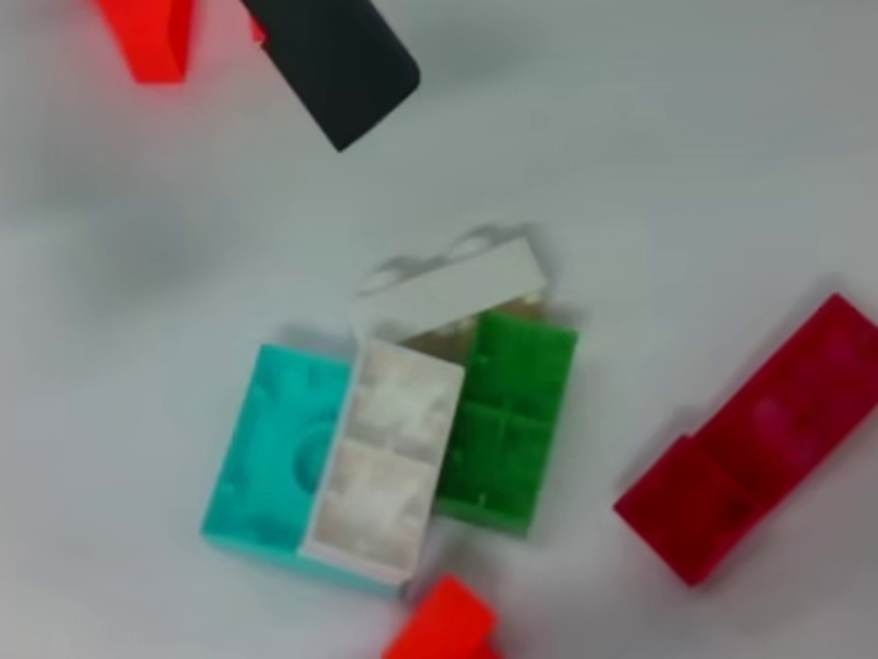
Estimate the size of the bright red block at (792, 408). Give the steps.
Real span ≈ 4.8 cm
Edge pixels: (653, 548), (874, 327)
Span in pixels = √((874 − 653)² + (548 − 327)²) = 313 px
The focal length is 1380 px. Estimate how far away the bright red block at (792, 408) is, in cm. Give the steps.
Distance = focal length × real span / span in pixels = 1380 × 4.8 / 313 = 21.2 cm
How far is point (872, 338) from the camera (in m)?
0.21
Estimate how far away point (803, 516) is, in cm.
21.0
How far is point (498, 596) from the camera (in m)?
0.21
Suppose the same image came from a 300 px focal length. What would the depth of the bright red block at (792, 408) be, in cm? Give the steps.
Distance = focal length × real span / span in pixels = 300 × 4.8 / 313 = 4.6 cm
